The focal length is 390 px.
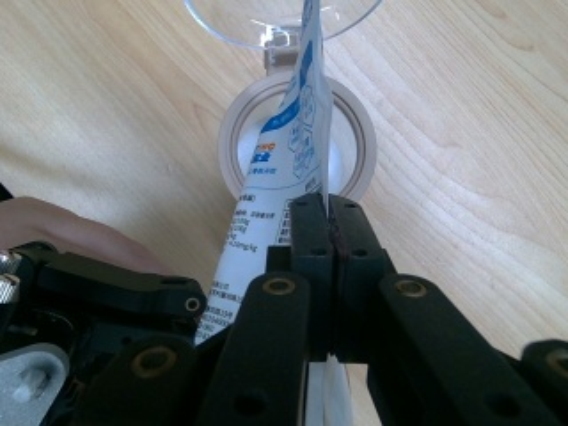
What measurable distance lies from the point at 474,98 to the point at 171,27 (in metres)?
0.231

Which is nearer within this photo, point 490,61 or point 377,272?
point 377,272

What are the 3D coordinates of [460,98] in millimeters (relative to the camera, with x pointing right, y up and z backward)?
(133, 86, -287)

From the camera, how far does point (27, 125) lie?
274mm

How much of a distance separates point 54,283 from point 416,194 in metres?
0.238

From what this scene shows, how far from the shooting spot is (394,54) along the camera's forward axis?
28.6cm

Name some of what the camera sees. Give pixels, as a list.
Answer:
- white printed plastic pouch (277, 169)

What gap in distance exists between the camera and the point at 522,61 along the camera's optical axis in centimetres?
29.0

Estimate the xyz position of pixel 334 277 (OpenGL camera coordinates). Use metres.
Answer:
(0.011, -0.014, -0.086)

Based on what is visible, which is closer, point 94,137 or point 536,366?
point 536,366

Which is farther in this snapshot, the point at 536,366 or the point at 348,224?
the point at 348,224

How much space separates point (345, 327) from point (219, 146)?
124mm

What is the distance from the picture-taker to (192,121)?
0.914ft

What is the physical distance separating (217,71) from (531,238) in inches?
10.47

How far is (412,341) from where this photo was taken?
6.0 centimetres

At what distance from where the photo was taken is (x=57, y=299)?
0.127 m

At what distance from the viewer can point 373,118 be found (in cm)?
28.4

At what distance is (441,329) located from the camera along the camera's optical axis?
6.3 centimetres
